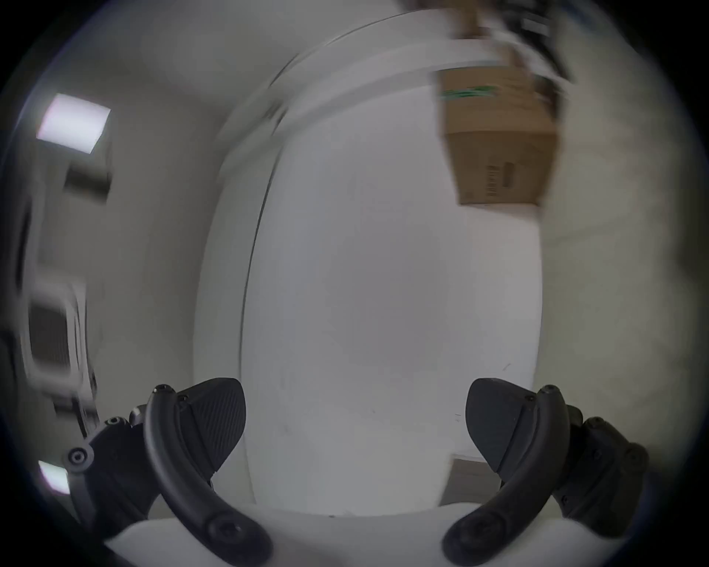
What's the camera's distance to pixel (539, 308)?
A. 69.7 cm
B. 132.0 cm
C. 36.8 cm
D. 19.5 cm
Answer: D.
